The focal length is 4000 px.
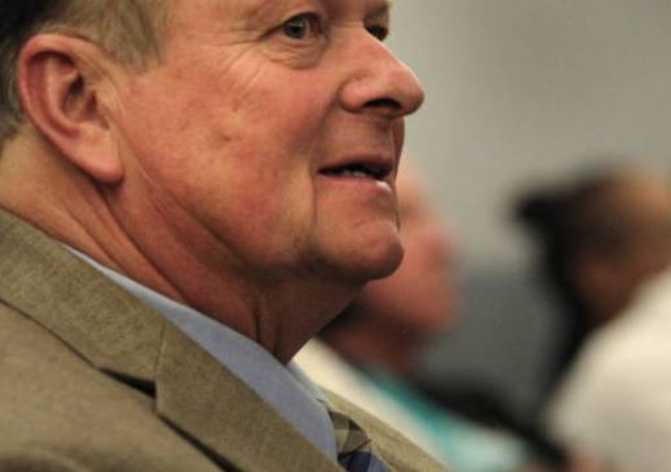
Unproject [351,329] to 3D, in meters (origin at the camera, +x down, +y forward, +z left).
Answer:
(0.15, 6.27, -0.03)

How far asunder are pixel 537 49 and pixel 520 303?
68 centimetres

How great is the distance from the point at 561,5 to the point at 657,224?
41.4 inches

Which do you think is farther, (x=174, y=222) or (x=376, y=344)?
(x=376, y=344)

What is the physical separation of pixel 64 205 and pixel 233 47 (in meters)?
0.17

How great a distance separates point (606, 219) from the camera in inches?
364

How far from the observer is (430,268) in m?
6.55

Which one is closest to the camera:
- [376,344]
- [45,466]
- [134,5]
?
[45,466]

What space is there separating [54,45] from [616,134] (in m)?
7.41

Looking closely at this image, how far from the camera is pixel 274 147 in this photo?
2973 mm

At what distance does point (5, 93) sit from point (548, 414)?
5.43 meters

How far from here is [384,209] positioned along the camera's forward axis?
3.05 meters

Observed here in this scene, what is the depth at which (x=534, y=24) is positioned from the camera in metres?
9.92

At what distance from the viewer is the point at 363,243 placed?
9.87ft

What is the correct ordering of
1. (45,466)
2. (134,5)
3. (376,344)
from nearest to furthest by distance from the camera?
(45,466) < (134,5) < (376,344)

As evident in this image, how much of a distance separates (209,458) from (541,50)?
728 centimetres

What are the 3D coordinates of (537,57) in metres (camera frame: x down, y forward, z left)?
(-0.44, 9.92, -0.50)

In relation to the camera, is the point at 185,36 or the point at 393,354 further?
the point at 393,354

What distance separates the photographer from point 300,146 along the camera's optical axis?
9.82ft

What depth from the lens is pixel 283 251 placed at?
2.98m

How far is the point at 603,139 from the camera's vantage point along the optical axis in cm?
1022

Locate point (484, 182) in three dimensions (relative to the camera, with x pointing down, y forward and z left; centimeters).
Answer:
(-13, 953, -35)
